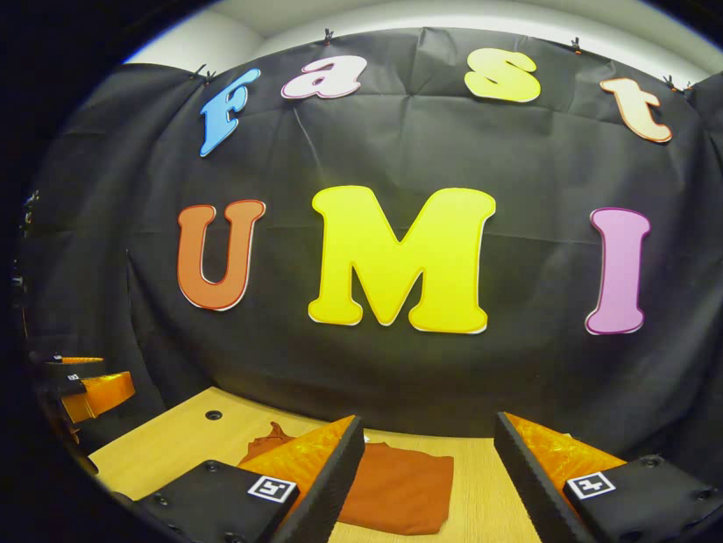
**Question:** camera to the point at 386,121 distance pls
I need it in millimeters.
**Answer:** 536 millimeters

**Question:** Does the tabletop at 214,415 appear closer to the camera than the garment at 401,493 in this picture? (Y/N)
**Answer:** N

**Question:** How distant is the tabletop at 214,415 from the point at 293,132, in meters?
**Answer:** 0.863 meters

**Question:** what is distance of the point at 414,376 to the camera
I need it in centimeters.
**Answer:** 54.3 centimeters

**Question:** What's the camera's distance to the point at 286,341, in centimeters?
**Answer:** 61.2 centimeters

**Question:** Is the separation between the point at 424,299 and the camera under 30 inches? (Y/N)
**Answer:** Y

